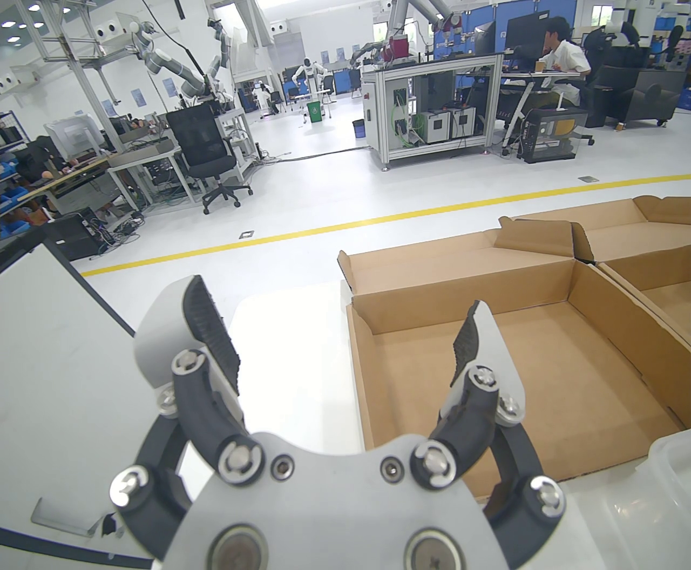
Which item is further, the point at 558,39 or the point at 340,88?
the point at 340,88

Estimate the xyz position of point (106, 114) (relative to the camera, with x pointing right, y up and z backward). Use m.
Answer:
(-3.008, 2.278, -3.099)

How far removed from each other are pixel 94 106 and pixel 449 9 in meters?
4.297

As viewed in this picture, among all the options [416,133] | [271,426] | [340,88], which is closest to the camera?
[271,426]

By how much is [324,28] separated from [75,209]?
18.647ft

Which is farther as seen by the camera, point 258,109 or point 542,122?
point 258,109

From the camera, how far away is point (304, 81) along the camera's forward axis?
583.7cm

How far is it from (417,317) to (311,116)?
642.1 centimetres

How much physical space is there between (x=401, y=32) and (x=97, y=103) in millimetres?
3827

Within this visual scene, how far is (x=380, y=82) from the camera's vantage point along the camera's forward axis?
2.400m

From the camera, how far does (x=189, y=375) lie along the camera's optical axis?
78 mm

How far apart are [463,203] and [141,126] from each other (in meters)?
4.368

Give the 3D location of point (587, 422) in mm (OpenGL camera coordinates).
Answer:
(253, -135, -239)

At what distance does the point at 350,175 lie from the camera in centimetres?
296.9

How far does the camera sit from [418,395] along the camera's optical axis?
29.5 cm

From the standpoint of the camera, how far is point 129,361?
51.4 centimetres

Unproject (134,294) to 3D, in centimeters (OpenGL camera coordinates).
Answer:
(-152.7, -4.8, -189.4)

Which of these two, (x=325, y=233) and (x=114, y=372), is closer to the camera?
(x=114, y=372)

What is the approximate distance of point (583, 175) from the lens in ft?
6.870

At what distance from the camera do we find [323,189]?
9.080 feet

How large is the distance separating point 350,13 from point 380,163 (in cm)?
430.8

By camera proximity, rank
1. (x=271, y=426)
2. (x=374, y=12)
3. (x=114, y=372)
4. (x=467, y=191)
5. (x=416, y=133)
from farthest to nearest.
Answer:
(x=374, y=12), (x=416, y=133), (x=467, y=191), (x=114, y=372), (x=271, y=426)

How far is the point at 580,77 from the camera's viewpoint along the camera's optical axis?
237.5cm
